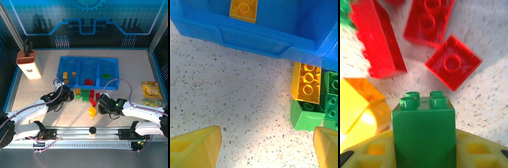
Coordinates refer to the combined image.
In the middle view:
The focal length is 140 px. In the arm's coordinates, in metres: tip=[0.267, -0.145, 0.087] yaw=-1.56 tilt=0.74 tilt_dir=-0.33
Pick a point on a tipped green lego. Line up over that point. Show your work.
Tipped green lego: pixel (307, 117)
Spot straight below the gripper: (248, 125)
Offset right in the image: about 0.063 m
Offset up in the image: about 0.009 m
Image right, in the arm's axes = (cos(yaw), sin(yaw)) = (cos(-1.56), sin(-1.56)) = (0.011, -1.000)
Image up, in the arm's axes = (-sin(yaw), cos(yaw)) = (1.000, 0.011)
Move = offset right * image right + offset up * image up = 0.063 * (0.011, -1.000) + 0.009 * (1.000, 0.011) = (0.010, -0.063) m
Goal = tip + move = (0.267, -0.145) + (0.010, -0.063) = (0.277, -0.208) m
Length of the move = sqrt(0.010^2 + (-0.063)^2) = 0.064 m
Lined up before the move (within 0.02 m)? 0.064 >= 0.02, so no
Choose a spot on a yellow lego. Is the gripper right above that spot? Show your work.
Yellow lego: pixel (307, 82)
Spot straight below the gripper: (248, 125)
Offset right in the image: about 0.069 m
Offset up in the image: about 0.052 m
Image right, in the arm's axes = (cos(yaw), sin(yaw)) = (cos(-1.56), sin(-1.56)) = (0.011, -1.000)
Image up, in the arm's axes = (-sin(yaw), cos(yaw)) = (1.000, 0.011)
Move = offset right * image right + offset up * image up = 0.069 * (0.011, -1.000) + 0.052 * (1.000, 0.011) = (0.053, -0.068) m
Goal = tip + move = (0.267, -0.145) + (0.053, -0.068) = (0.320, -0.213) m
Length of the move = sqrt(0.053^2 + (-0.068)^2) = 0.086 m
Lined up (within 0.02 m)? 0.086 >= 0.02, so no
